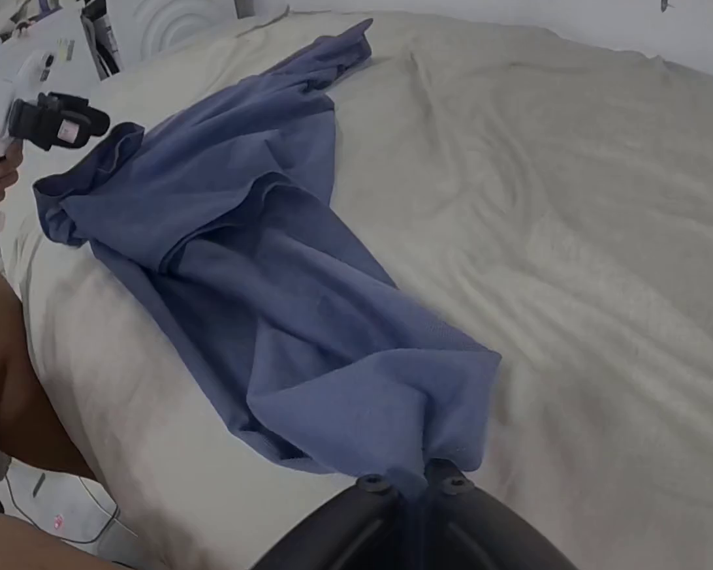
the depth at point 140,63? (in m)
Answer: Roughly 0.944 meters.
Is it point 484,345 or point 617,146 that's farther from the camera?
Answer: Point 617,146.
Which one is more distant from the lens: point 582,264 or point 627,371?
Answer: Point 582,264.
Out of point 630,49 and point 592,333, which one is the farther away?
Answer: Point 630,49.
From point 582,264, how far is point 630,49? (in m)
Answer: Roughly 0.961 meters.
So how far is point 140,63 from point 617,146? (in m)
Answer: Roughly 1.298 meters.
